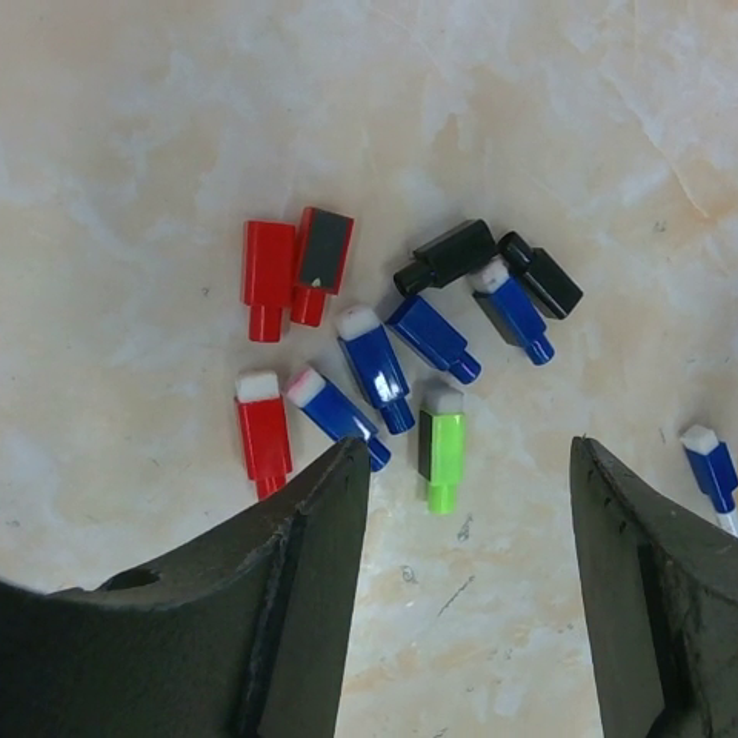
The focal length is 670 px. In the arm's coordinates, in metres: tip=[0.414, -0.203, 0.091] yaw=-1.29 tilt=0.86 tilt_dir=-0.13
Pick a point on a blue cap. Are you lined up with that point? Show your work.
Blue cap: pixel (417, 323)
Where the gripper would land, going straight down: (380, 411)
Error right in the image ≈ 0.011 m
Error up in the image ≈ 0.027 m
Image right, in the arm's axes = (cos(yaw), sin(yaw)) = (cos(-1.29), sin(-1.29)) = (0.277, -0.961)
Image up, in the arm's axes = (-sin(yaw), cos(yaw)) = (0.961, 0.277)
Move = error right × image right + error up × image up = 0.011 × (0.277, -0.961) + 0.027 × (0.961, 0.277) = (0.029, -0.003) m
New position = tip + move = (0.414, -0.203) + (0.029, -0.003) = (0.443, -0.206) m
Distance to move = √(0.029² + (-0.003)²) = 0.029 m
Lined up (within 0.02 m)? 0.029 ≥ 0.02, so no
